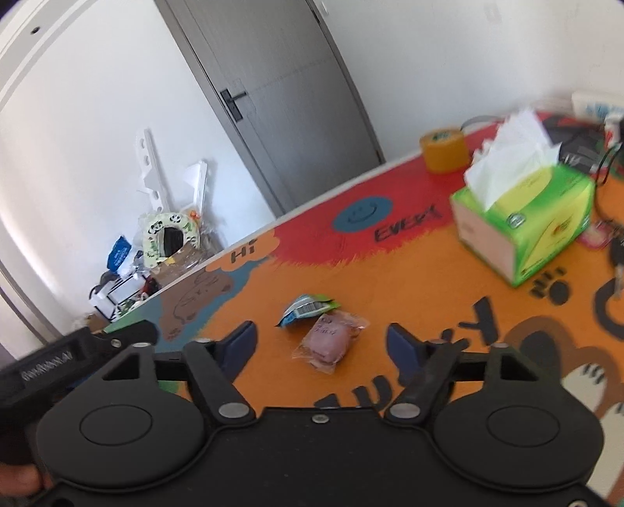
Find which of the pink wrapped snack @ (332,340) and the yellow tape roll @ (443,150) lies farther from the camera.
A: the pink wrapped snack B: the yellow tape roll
B
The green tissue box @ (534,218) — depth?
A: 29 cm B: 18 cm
B
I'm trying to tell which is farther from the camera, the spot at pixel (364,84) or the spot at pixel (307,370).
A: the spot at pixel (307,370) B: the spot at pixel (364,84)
B
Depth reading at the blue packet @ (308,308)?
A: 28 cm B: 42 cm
A
